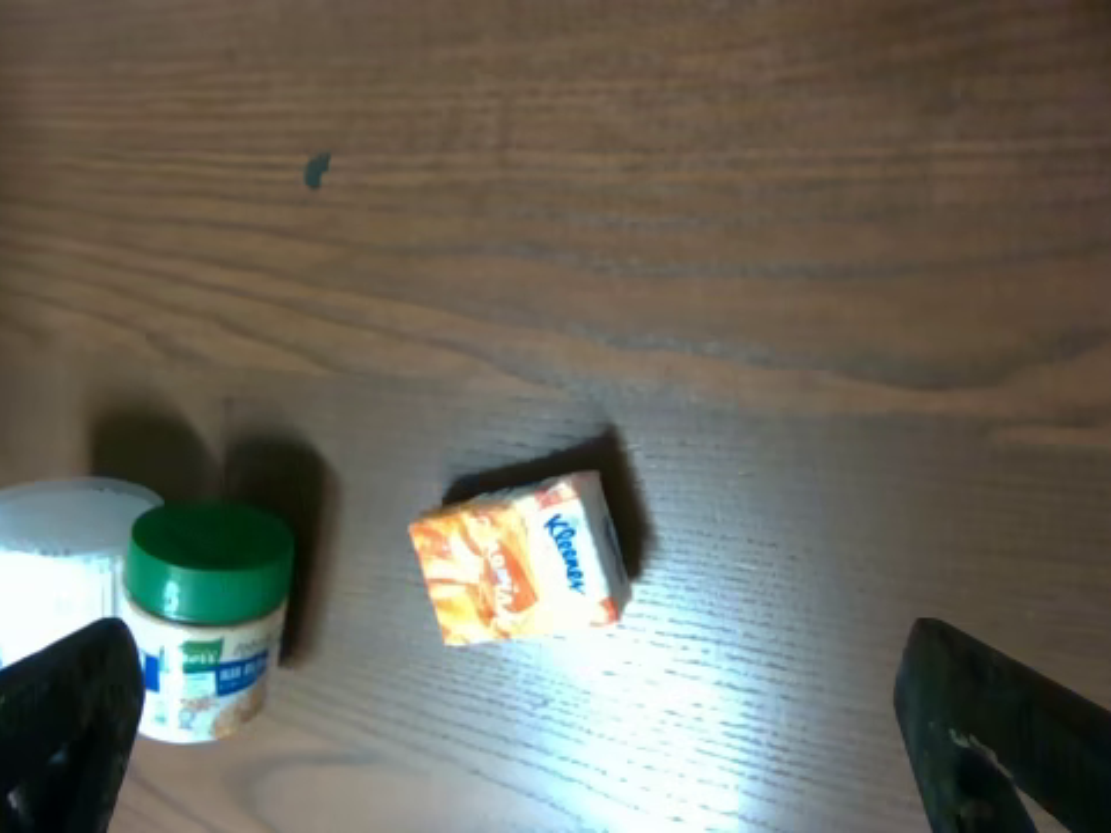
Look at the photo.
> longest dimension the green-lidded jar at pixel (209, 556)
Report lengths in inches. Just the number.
3.8
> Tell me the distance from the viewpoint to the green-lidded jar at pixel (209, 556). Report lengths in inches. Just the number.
11.7
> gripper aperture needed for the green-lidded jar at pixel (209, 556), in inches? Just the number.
2.4
